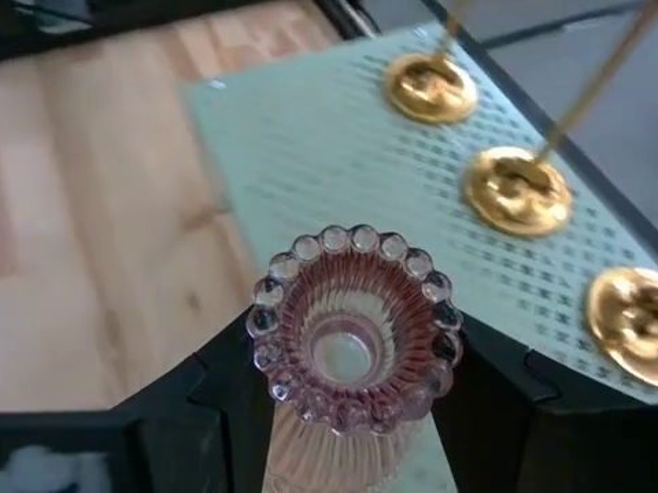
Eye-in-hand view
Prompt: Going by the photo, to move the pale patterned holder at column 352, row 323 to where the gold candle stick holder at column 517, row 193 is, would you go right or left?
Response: right

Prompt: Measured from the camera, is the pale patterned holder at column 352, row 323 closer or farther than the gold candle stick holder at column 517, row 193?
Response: closer

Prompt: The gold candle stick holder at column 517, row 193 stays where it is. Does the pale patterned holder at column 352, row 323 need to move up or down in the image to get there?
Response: up

